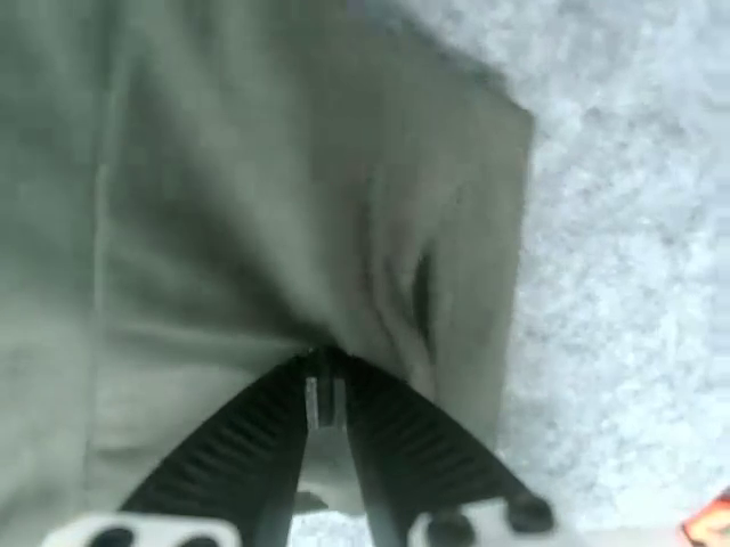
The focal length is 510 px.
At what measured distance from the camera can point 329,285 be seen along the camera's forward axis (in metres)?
0.111

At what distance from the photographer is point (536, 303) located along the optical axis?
11.8 cm

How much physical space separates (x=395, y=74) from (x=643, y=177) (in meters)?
0.054

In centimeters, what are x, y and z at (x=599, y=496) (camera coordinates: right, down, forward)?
(7.6, 7.1, 16.6)

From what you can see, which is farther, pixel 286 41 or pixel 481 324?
pixel 481 324

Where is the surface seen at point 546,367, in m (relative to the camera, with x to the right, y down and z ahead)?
(0.047, 0.024, 0.132)

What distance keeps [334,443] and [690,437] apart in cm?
11.1

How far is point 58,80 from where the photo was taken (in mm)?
85

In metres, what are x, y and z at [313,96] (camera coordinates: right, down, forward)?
(-0.009, -0.030, 0.087)

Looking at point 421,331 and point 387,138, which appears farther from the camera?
point 421,331

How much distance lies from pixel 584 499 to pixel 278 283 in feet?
0.416

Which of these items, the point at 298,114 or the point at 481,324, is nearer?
the point at 298,114

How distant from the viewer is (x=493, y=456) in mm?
93

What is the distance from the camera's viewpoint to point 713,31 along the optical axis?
86mm

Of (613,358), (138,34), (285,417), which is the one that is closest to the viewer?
(138,34)

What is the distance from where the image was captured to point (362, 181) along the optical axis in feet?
0.320

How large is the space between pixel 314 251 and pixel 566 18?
6.0 cm

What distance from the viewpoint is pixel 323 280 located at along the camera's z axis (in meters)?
0.110

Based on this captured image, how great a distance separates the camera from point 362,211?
10.2 cm

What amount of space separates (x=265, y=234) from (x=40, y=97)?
4.4 cm

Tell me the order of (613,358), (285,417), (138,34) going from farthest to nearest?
(613,358) > (285,417) > (138,34)

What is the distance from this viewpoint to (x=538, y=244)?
10.7 cm

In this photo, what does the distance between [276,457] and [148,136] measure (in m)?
0.062
